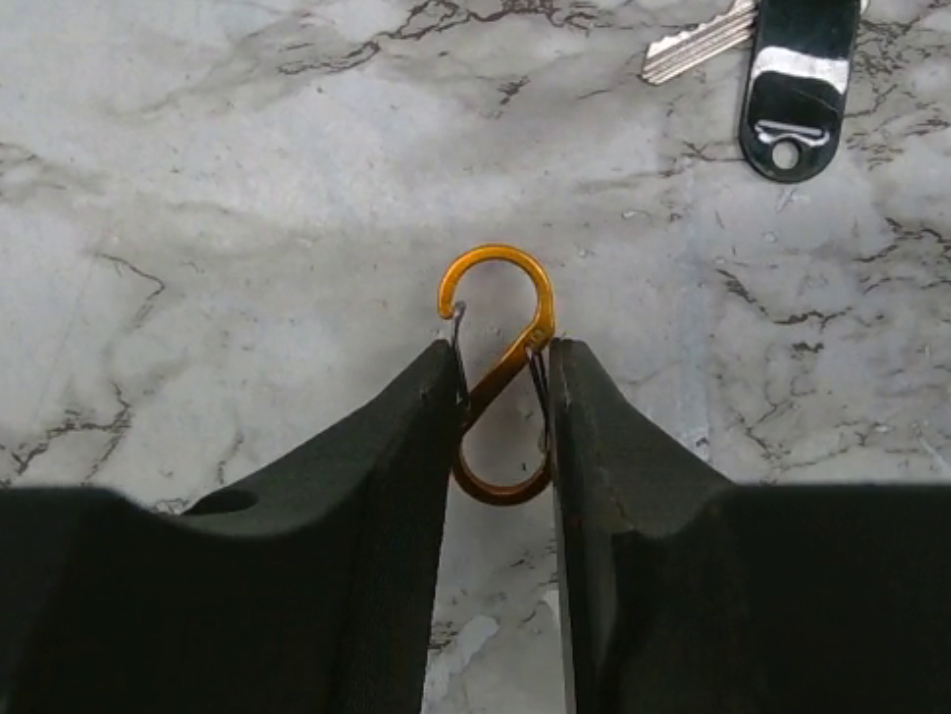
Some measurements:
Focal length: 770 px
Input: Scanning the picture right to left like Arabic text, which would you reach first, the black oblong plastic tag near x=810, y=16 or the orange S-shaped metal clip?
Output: the black oblong plastic tag
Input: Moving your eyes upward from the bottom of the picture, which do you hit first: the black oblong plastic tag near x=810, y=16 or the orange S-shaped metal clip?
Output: the orange S-shaped metal clip
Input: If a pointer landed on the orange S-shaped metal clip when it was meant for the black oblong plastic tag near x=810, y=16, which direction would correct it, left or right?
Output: right
